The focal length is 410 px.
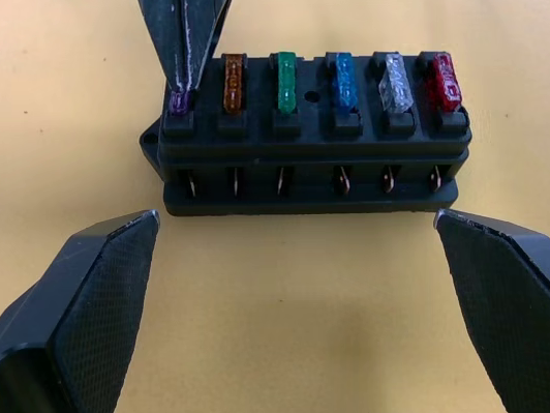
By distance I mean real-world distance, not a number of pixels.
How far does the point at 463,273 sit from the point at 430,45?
121 millimetres

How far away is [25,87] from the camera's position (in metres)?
0.151

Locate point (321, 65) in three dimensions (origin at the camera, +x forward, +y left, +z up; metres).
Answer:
(0.129, -0.015, 0.045)

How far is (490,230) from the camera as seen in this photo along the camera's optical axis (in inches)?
3.21

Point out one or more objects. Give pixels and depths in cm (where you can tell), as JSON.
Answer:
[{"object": "blue fuse", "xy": [343, 80], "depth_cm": 11.7}, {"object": "green fuse", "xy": [285, 80], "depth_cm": 11.6}, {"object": "red fuse", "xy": [442, 82], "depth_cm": 11.8}, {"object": "clear fuse", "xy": [394, 82]}, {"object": "amber fuse", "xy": [235, 82], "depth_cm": 11.5}, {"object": "small purple fuse", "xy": [177, 102], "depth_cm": 11.2}]

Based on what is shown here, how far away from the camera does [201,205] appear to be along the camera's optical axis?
128 millimetres

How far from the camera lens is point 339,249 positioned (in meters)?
0.131

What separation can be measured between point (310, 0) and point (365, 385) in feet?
0.525

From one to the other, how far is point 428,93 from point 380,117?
0.060ft

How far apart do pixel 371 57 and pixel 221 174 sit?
0.199ft

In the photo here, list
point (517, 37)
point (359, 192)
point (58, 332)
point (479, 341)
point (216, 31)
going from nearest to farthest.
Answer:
point (58, 332), point (479, 341), point (216, 31), point (359, 192), point (517, 37)

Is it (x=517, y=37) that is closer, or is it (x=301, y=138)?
(x=301, y=138)

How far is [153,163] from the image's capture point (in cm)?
13.5

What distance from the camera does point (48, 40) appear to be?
0.163 m

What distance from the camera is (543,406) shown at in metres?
0.068

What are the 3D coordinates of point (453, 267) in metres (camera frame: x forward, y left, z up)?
(0.096, -0.041, -0.014)

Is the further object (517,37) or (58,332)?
(517,37)

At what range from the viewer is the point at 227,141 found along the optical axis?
11.3 cm
